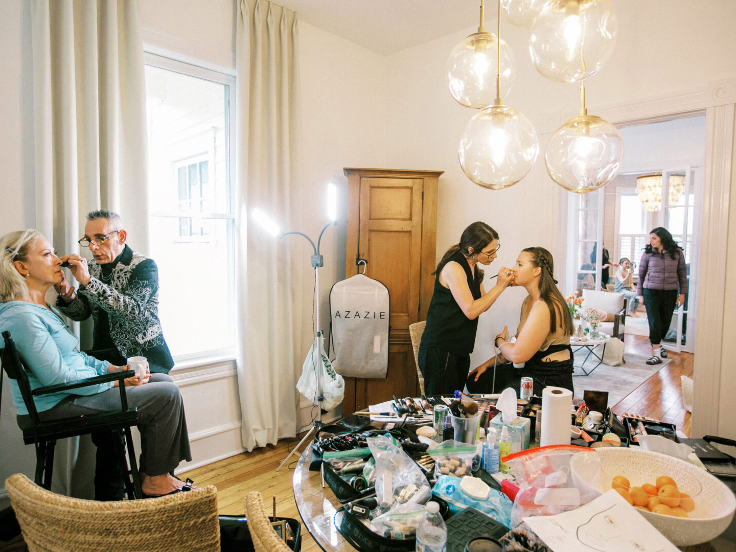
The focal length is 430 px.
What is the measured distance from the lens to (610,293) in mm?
4994

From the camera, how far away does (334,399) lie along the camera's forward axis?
2.93 metres

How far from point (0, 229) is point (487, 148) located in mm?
2269

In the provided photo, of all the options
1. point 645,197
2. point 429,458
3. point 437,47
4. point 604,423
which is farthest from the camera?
point 645,197

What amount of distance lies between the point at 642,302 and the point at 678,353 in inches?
27.3

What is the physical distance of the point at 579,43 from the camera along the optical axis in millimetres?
1058

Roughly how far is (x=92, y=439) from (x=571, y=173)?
94.9 inches

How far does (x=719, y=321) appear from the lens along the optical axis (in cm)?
223

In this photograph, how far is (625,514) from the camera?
36.5 inches

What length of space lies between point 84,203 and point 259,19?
165 cm

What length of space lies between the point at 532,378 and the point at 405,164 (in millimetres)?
2266

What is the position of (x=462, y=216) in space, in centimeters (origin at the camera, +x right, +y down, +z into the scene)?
(75, -47, 343)

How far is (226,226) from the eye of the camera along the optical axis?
9.84 feet

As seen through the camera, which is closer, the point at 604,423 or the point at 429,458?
the point at 429,458

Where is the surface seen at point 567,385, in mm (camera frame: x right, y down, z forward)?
(1020, 562, 2214)

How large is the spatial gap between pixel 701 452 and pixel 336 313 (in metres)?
2.19

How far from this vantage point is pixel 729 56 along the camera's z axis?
219 cm

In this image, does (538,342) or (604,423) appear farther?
(538,342)

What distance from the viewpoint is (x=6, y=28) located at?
2.06 metres

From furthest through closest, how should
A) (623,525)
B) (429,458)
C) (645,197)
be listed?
(645,197), (429,458), (623,525)

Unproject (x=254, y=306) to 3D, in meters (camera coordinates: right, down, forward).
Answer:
(-0.78, 0.21, 2.98)

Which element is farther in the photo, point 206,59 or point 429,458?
point 206,59

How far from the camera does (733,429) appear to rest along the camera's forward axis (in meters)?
2.21
